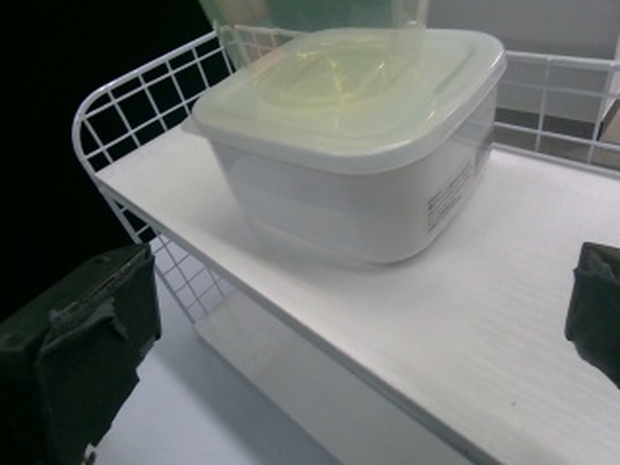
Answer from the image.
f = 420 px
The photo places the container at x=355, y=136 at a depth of 150 mm.
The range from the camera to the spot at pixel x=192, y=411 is 379 mm.
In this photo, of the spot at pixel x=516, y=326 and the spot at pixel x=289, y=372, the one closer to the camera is the spot at pixel x=516, y=326.
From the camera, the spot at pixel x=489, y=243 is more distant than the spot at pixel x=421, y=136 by 40 mm.
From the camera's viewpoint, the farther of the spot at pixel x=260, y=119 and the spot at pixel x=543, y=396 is the spot at pixel x=260, y=119.
